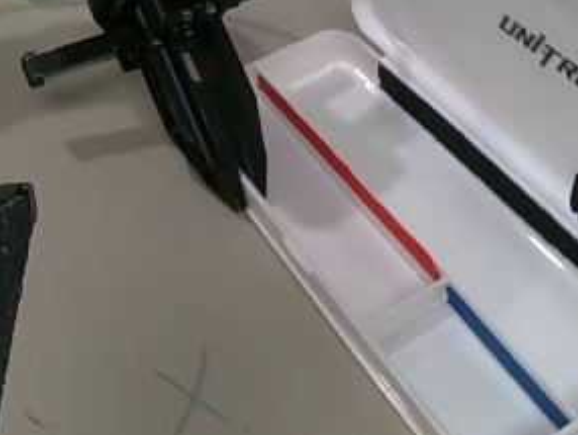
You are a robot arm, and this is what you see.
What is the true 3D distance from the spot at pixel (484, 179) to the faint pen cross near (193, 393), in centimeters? 16.2
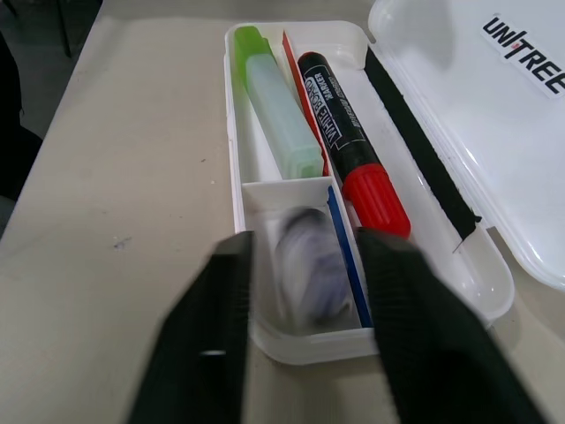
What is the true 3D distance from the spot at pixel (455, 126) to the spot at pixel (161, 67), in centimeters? 17.4
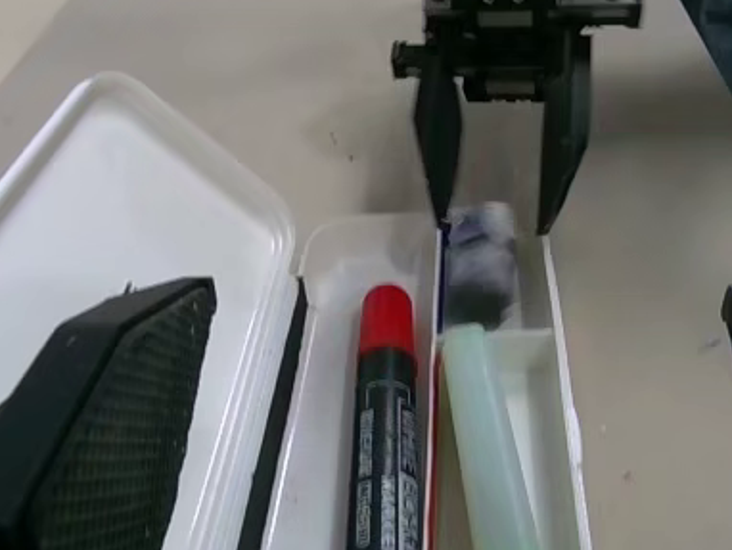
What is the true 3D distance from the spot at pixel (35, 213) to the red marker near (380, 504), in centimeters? 11.3
